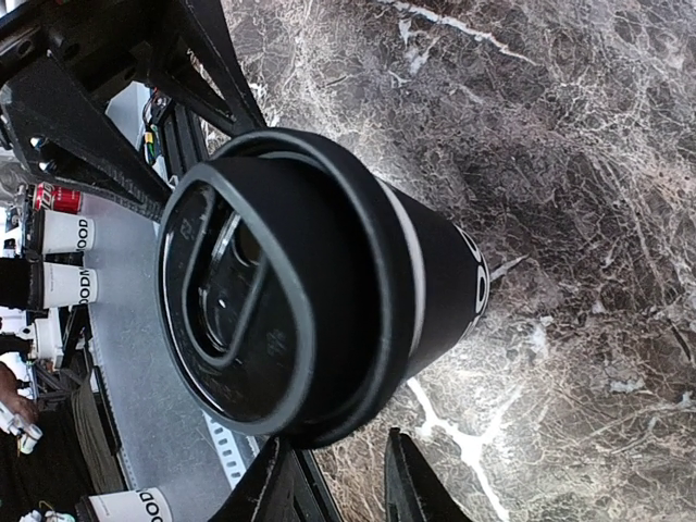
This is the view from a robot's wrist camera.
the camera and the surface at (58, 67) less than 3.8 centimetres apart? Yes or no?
No.
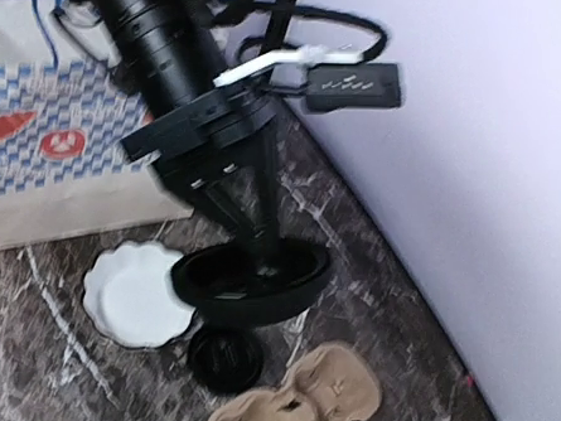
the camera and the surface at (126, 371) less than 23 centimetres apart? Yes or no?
No.
